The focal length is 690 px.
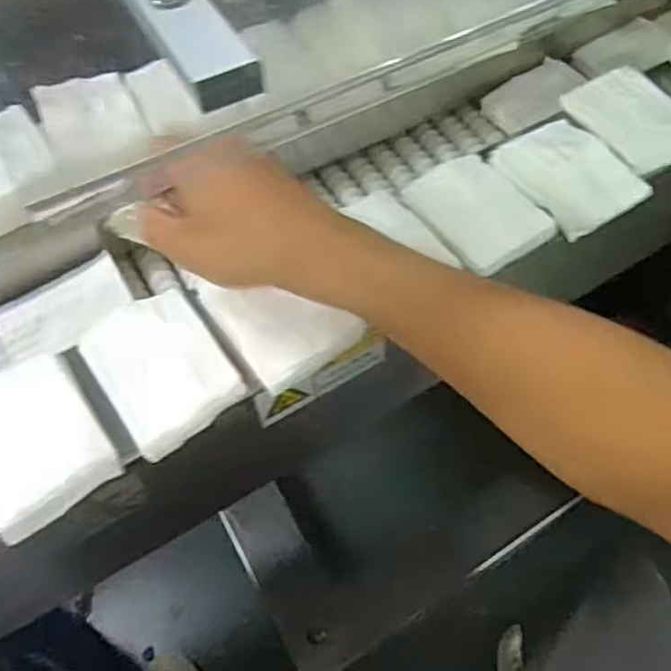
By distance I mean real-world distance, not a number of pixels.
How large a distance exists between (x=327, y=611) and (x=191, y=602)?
1.194 ft

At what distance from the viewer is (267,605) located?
1134mm

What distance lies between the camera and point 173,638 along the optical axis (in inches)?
50.73

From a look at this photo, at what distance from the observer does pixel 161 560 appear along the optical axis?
147.7 cm

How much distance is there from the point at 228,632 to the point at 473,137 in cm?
103.0

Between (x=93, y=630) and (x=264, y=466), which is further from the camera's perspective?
(x=93, y=630)

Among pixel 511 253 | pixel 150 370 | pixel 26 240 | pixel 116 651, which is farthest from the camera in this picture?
pixel 116 651

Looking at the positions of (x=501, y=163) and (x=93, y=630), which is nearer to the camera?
(x=501, y=163)

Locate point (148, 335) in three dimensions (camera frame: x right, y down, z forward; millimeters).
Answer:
(-122, -2, 455)

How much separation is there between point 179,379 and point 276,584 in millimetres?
798

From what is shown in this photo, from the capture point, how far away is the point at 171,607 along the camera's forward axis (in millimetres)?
1361

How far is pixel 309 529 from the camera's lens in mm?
1166

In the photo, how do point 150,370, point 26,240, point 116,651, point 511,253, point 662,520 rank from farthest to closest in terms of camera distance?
1. point 116,651
2. point 26,240
3. point 511,253
4. point 150,370
5. point 662,520

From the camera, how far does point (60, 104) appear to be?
0.554 m

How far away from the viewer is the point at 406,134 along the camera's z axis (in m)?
0.676

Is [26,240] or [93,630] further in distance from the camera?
[93,630]

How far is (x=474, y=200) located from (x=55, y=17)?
0.435 metres

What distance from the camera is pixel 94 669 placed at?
1.167 m

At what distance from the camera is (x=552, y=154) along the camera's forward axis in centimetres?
52.8

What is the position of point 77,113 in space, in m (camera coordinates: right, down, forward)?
(-0.214, -0.184, 0.560)

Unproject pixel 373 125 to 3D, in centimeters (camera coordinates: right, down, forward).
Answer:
(3.8, -21.2, 67.4)

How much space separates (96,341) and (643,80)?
479 mm

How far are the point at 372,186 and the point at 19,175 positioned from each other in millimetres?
301
